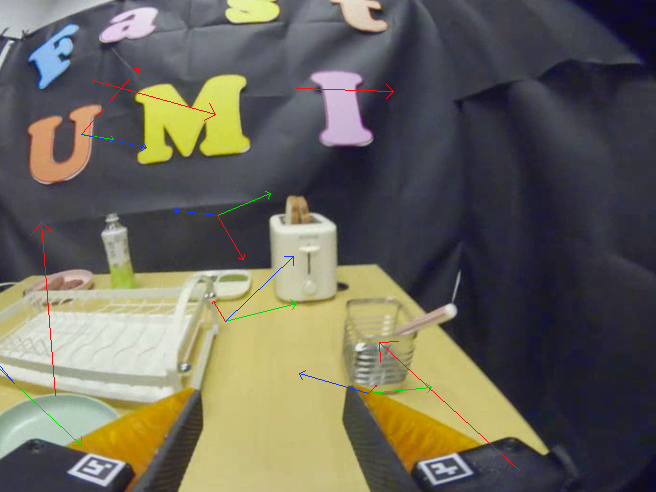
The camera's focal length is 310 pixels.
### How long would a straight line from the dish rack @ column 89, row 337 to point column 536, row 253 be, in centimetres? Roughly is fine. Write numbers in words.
one hundred centimetres

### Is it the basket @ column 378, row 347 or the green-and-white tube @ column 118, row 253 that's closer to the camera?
the basket

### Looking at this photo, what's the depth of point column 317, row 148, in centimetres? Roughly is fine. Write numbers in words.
eighty-six centimetres

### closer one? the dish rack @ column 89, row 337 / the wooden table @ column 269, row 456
the wooden table

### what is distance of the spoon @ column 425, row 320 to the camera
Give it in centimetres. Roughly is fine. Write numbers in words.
thirty centimetres

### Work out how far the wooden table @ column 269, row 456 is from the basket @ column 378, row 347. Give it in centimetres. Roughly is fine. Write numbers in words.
seventeen centimetres

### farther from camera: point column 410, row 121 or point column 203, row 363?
point column 410, row 121

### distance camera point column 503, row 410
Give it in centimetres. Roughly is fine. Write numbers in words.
twenty-six centimetres

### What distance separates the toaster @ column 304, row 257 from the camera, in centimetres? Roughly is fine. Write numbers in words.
fifty-seven centimetres

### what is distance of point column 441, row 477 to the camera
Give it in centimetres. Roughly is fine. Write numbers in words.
six centimetres

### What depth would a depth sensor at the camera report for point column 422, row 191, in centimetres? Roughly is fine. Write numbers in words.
ninety-five centimetres

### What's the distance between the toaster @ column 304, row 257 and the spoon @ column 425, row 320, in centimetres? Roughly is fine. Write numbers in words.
thirty-two centimetres

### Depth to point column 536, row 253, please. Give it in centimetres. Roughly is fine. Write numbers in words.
sixty-seven centimetres

